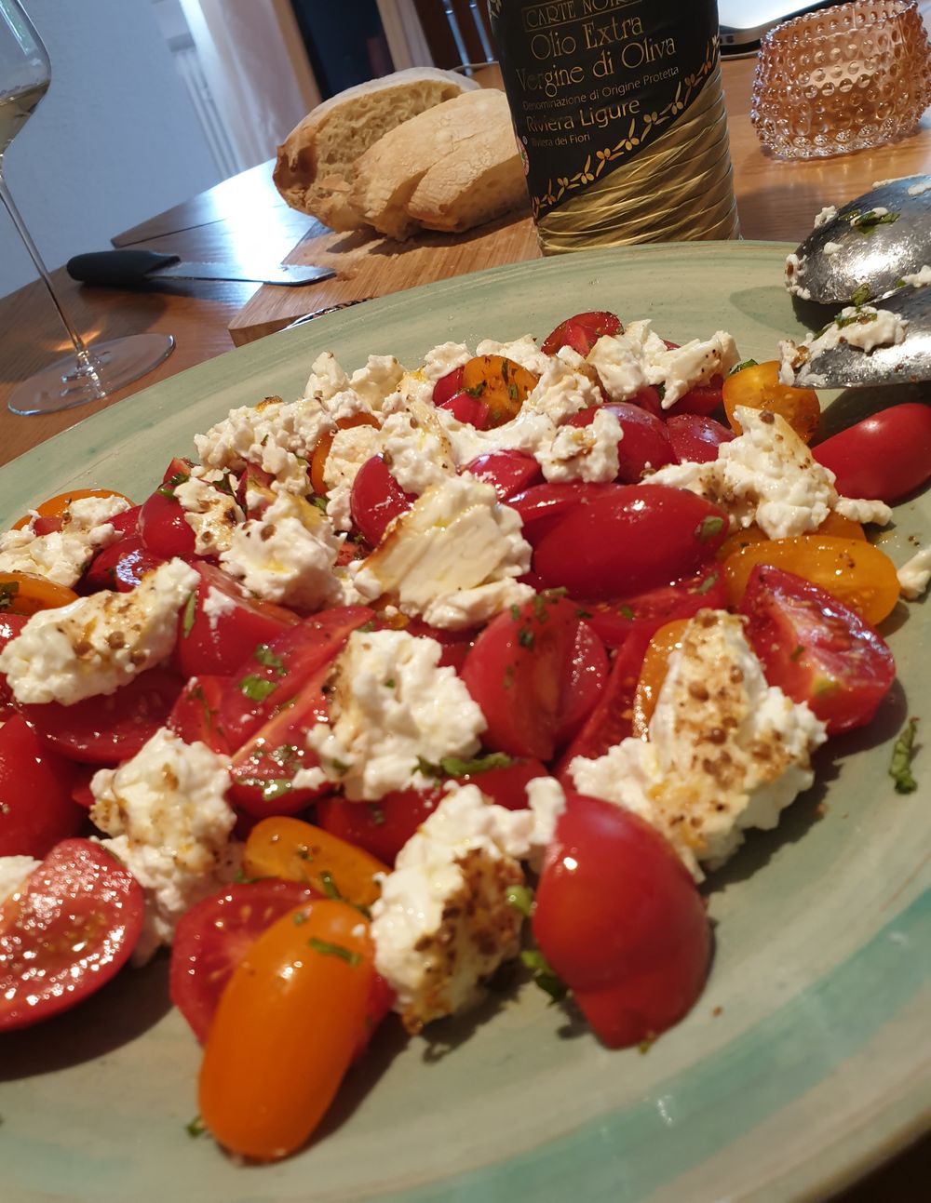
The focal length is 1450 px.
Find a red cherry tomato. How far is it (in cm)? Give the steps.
Pixel: (622, 922)
Endpoints: (581, 795), (655, 1035)
Apparent size = sqrt((655 - 581)^2 + (1035 - 795)^2) = 251 px
Physical size ≈ 3.9 cm
Depth = focal length * physical size / apparent size = 1450 * 3.9 / 251 = 22.5 cm
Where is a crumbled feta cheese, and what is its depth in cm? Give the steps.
Pixel: (709, 747)
Endpoints: (667, 836), (755, 658)
Apparent size = sqrt((755 - 667)^2 + (836 - 658)^2) = 199 px
Physical size ≈ 3.3 cm
Depth = focal length * physical size / apparent size = 1450 * 3.3 / 199 = 24.0 cm
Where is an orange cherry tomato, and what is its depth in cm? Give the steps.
Pixel: (286, 1029)
Endpoints: (235, 1152), (339, 903)
Apparent size = sqrt((339 - 235)^2 + (1152 - 903)^2) = 270 px
Physical size ≈ 4.2 cm
Depth = focal length * physical size / apparent size = 1450 * 4.2 / 270 = 22.6 cm
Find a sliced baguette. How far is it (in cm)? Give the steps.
Pixel: (349, 138)
Endpoints: (284, 197), (431, 68)
Apparent size = sqrt((431 - 284)^2 + (197 - 68)^2) = 196 px
Physical size ≈ 7.2 cm
Depth = focal length * physical size / apparent size = 1450 * 7.2 / 196 = 53.3 cm
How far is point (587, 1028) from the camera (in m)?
0.23
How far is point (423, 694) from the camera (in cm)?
25.2
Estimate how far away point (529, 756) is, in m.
0.25
